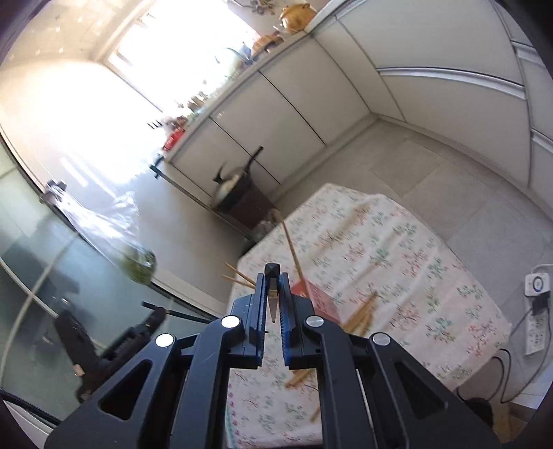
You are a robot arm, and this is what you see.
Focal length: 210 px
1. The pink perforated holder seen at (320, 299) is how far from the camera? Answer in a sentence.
The pink perforated holder seen at (320, 299) sits 386 mm from the camera.
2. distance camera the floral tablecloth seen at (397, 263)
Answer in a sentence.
The floral tablecloth seen at (397, 263) sits 370 mm from the camera.
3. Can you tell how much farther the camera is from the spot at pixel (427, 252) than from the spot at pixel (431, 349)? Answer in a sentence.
The depth gap between the spot at pixel (431, 349) and the farther spot at pixel (427, 252) is 105 mm.
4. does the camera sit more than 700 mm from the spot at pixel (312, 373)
no
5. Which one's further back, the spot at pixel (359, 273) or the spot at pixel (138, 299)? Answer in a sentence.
Depth comparison of the spot at pixel (359, 273) and the spot at pixel (138, 299): the farther is the spot at pixel (138, 299).
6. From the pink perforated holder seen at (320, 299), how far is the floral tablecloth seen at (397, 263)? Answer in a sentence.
The straight-line distance between the pink perforated holder seen at (320, 299) and the floral tablecloth seen at (397, 263) is 173 mm.
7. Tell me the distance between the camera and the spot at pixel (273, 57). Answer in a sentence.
In this image, the depth of the spot at pixel (273, 57) is roughly 940 mm.
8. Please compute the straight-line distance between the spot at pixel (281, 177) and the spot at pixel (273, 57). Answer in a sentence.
The distance separating the spot at pixel (281, 177) and the spot at pixel (273, 57) is roughly 803 mm.
